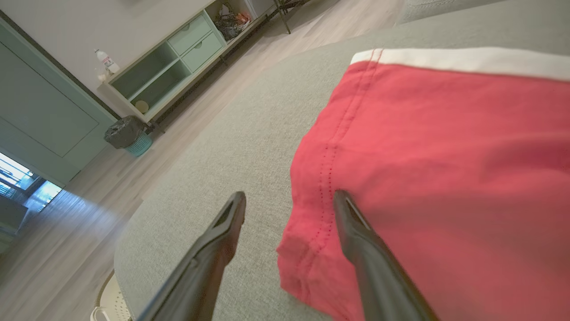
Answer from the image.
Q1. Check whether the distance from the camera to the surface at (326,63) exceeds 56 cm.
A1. No.

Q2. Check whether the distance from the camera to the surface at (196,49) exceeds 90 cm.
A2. Yes.

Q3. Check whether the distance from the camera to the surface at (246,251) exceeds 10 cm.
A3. Yes.

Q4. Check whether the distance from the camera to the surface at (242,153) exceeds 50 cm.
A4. No.

